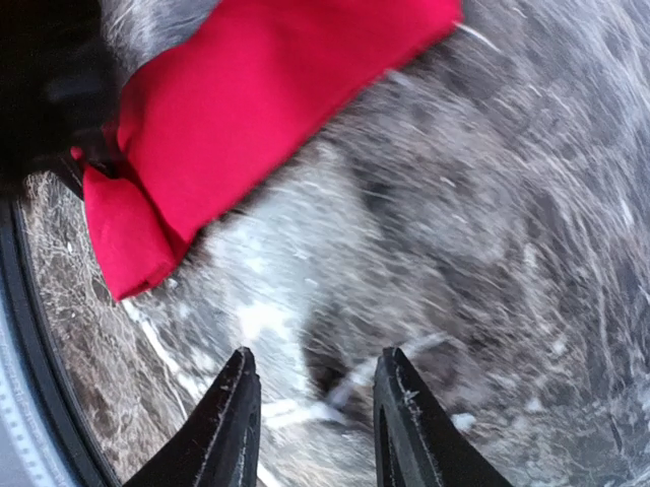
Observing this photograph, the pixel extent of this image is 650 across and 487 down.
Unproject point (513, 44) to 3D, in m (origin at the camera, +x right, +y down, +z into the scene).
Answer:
(0.069, -0.069, 0.093)

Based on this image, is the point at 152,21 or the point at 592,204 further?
the point at 152,21

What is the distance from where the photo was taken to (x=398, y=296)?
0.340ft

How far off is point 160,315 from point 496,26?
166 mm

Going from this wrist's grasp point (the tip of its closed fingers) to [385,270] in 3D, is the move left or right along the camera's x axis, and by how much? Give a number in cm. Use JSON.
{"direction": "right", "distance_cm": 2.1}

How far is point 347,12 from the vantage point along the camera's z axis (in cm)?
10.2

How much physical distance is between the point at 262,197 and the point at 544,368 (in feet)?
0.36

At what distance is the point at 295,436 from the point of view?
4.41 inches

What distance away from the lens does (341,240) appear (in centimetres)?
10.9

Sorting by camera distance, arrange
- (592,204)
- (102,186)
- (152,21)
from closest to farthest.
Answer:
1. (592,204)
2. (102,186)
3. (152,21)

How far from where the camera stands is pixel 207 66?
0.11 metres

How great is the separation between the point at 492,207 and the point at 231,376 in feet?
0.28

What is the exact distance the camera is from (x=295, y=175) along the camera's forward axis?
0.11 m

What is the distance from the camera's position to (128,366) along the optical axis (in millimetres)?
133

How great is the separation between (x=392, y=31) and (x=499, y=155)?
54 mm

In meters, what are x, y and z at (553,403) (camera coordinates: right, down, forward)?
(0.079, 0.053, 0.089)

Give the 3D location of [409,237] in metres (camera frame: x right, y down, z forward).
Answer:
(0.029, -0.002, 0.103)

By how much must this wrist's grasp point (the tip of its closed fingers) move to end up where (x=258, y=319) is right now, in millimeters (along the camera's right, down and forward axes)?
(-20, -4, 35)

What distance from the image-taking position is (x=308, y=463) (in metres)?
0.11

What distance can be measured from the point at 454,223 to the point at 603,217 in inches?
2.09

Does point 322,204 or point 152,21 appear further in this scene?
point 152,21

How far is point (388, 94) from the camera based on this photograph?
0.345ft

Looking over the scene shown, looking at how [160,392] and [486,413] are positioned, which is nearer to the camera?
[486,413]

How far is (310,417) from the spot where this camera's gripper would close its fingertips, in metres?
0.04

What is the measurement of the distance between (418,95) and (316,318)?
8.0cm

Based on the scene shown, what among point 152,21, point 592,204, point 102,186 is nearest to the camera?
point 592,204

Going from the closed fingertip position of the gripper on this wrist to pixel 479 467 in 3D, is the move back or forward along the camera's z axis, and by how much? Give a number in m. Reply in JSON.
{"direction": "back", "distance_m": 0.041}
